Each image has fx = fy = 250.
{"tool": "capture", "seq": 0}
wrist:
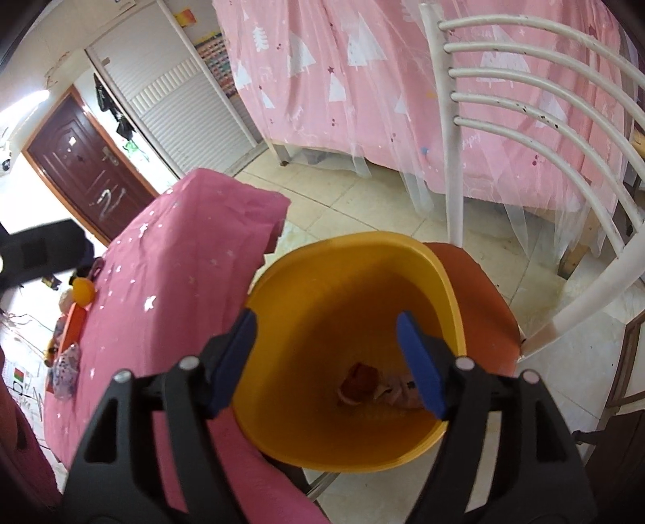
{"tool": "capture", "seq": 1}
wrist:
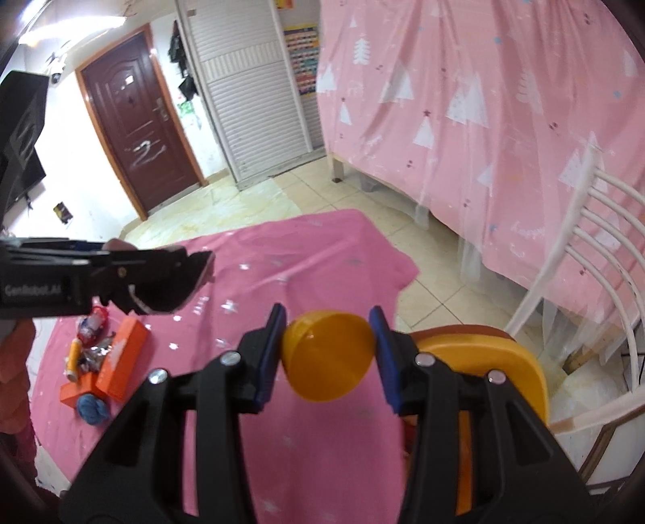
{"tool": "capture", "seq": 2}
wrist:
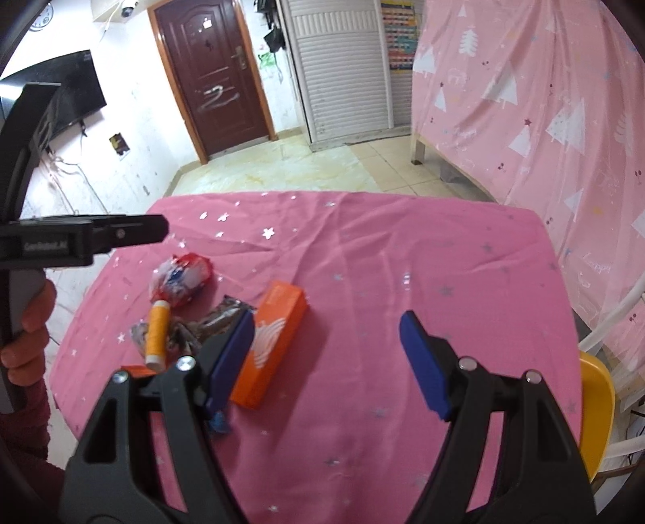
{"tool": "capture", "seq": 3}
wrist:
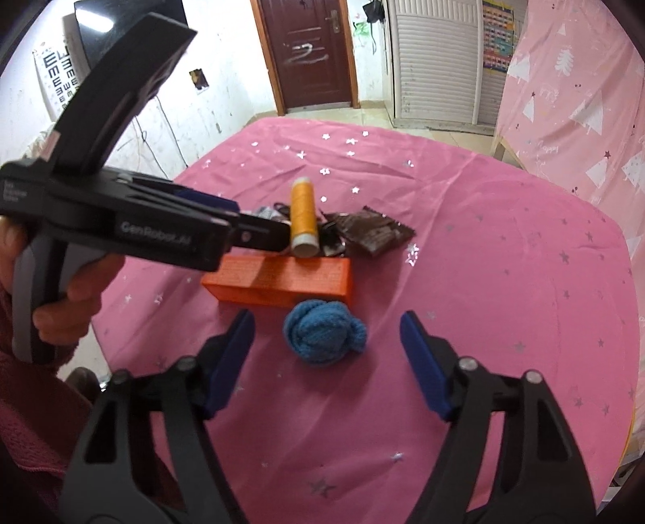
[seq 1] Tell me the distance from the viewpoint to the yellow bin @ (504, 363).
239mm
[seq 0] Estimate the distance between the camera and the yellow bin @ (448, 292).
181mm
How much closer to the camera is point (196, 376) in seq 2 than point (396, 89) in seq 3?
1560mm
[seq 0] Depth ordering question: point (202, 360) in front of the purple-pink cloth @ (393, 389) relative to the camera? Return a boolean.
true
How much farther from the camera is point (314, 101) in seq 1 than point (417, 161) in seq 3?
1722mm
